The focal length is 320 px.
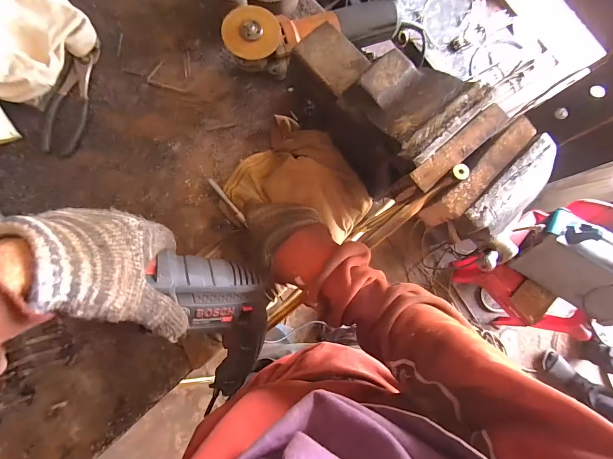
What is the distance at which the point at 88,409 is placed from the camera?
17.00 inches

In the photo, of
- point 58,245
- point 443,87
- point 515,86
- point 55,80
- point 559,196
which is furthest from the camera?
point 559,196

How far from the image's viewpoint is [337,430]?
247mm

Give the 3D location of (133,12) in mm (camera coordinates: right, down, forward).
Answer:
(-275, -343, 507)

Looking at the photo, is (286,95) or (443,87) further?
(286,95)

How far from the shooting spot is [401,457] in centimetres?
20.8

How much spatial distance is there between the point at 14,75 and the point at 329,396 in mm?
547

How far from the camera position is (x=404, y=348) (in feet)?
1.000

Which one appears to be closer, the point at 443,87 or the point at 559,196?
the point at 443,87

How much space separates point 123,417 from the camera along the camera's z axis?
0.424 metres

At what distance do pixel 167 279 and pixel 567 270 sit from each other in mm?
1214

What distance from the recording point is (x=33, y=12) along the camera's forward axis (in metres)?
0.448

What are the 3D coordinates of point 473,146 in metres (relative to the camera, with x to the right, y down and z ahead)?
(0.165, -0.082, 0.316)

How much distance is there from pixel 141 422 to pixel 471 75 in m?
1.633

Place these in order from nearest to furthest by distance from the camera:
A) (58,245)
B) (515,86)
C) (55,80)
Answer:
1. (58,245)
2. (55,80)
3. (515,86)

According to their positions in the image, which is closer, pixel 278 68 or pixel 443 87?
pixel 443 87

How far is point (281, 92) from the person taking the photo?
541 mm

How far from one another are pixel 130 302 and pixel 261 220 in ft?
0.571

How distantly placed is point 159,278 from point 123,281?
0.039 m

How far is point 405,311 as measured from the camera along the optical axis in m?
0.319

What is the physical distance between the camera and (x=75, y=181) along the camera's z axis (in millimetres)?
472

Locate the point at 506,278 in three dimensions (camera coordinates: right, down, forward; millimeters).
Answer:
(749, 183, 1198)
